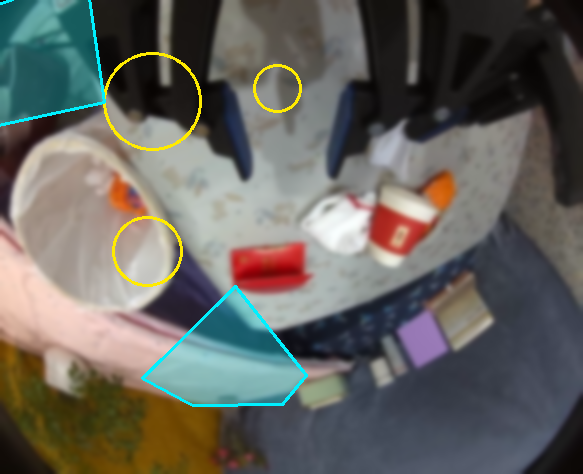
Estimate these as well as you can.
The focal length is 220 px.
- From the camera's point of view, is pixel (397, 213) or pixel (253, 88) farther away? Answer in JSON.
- {"answer": "pixel (397, 213)"}
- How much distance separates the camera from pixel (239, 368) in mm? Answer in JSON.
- {"answer_mm": 445}
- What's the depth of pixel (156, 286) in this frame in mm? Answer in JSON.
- {"answer_mm": 244}
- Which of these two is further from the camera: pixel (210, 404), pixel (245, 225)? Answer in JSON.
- {"answer": "pixel (210, 404)"}
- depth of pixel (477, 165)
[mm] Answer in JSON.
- {"answer_mm": 265}
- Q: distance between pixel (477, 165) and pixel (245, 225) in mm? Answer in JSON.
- {"answer_mm": 373}
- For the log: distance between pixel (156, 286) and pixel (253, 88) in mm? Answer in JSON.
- {"answer_mm": 249}
